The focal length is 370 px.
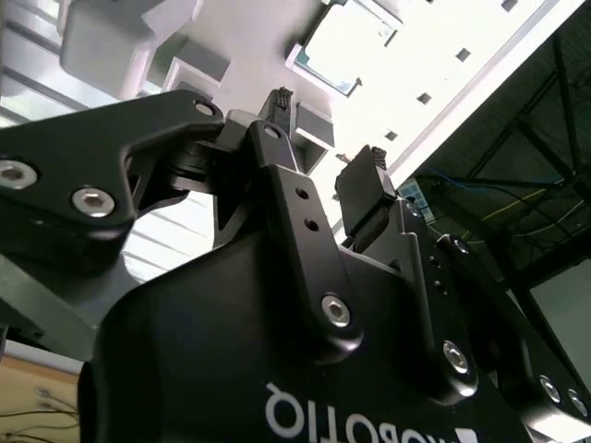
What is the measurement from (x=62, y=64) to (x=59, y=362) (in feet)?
3.35

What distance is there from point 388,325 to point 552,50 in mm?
1153

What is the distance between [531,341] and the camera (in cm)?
9.9

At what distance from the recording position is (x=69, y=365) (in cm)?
92.5

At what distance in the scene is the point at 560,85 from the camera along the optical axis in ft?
2.99

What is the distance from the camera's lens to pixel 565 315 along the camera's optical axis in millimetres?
1056

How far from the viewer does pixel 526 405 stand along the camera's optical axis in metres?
0.09

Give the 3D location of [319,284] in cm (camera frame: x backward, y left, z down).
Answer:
(-7.3, -0.5, 1.3)

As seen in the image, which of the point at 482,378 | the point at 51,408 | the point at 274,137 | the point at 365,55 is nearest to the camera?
the point at 482,378

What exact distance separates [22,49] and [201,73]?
146 millimetres

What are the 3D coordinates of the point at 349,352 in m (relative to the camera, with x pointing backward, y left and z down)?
(-0.067, -0.010, 0.024)

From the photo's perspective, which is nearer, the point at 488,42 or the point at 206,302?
the point at 206,302

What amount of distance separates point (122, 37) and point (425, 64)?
220mm

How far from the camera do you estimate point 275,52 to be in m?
0.27

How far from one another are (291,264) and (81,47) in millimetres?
124

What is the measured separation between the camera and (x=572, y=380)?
96mm

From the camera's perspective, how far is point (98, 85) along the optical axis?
14.6cm

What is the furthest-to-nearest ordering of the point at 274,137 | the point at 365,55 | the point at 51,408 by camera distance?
the point at 51,408 → the point at 365,55 → the point at 274,137

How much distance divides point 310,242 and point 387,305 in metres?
0.03

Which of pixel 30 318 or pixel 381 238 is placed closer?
pixel 30 318

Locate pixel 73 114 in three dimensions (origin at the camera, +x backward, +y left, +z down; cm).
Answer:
(-8.1, 4.9, -2.4)

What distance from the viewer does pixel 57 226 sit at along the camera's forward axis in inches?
2.40

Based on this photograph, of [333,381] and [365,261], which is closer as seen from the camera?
[333,381]
